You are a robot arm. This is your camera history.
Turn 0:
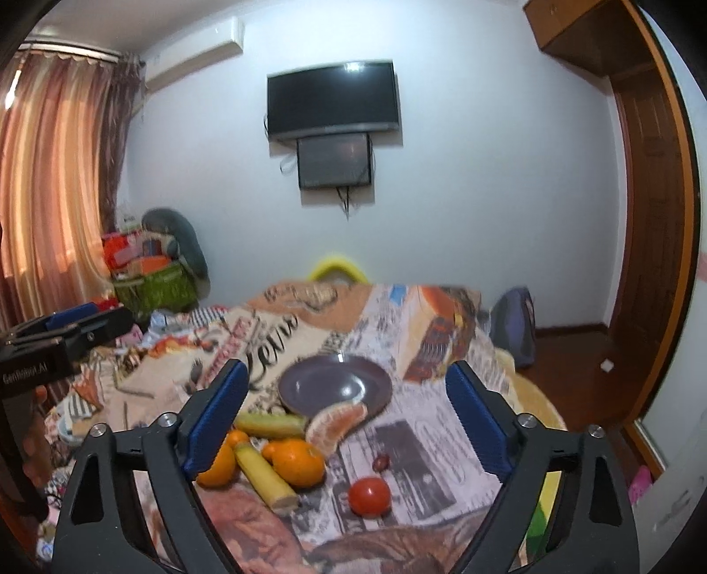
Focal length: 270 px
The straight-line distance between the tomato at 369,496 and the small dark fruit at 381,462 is 7.2 centimeters.
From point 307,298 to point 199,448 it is 71.5 centimeters.
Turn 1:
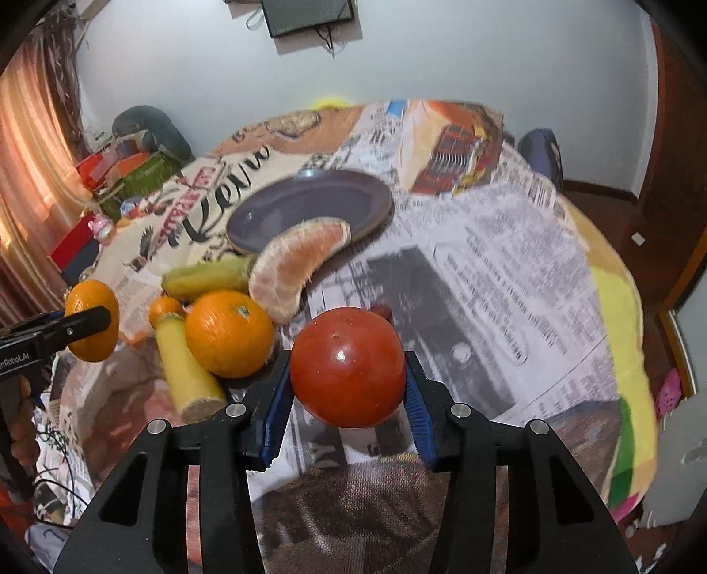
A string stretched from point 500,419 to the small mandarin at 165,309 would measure 27.8 centimeters.
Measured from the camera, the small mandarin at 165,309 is 21.1 centimeters away.
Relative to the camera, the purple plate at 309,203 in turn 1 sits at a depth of 33.1 centimeters.
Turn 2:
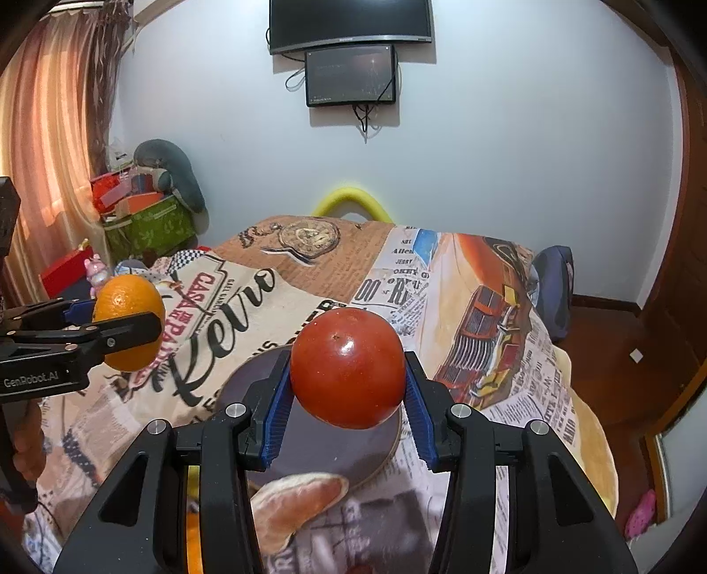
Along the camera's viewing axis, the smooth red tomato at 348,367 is 8.8 centimeters out.
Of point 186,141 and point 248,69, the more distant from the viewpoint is point 186,141.
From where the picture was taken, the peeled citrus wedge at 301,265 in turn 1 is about 21.5 centimeters away.
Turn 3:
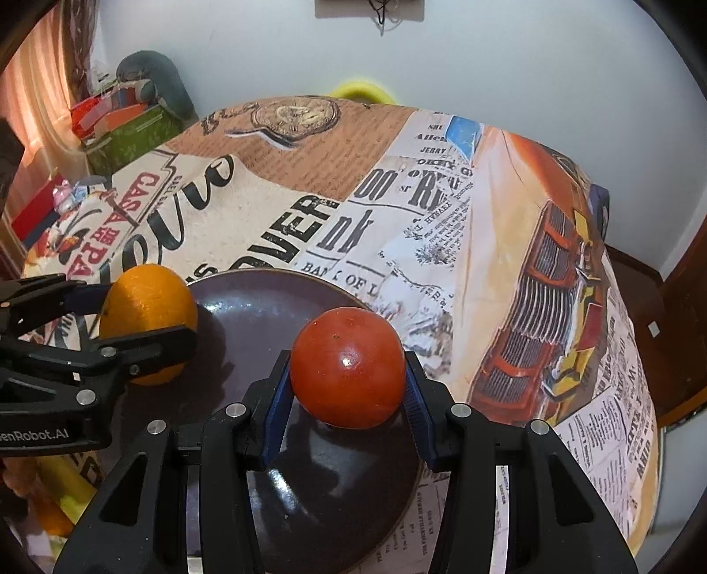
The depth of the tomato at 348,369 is 9.0 centimeters.
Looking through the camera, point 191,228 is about 23.2 centimeters away.
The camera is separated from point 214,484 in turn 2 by 4.6 centimeters.
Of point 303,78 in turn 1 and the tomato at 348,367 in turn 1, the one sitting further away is point 303,78 in turn 1.
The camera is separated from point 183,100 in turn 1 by 107.2 centimeters.
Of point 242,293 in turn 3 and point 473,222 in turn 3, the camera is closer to point 242,293 in turn 3.
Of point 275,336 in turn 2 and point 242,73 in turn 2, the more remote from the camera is point 242,73 in turn 2.
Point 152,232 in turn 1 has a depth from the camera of 35.9 centimeters.
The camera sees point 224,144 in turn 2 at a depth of 122.2 centimeters.
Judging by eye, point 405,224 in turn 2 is 128.5 centimeters from the camera.
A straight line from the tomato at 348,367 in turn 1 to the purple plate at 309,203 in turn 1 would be 28.3 centimeters long.
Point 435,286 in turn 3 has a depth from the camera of 18.7 centimeters.
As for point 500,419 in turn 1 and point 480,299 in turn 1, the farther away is point 480,299 in turn 1.
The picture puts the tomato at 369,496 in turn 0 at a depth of 22.6 centimeters.
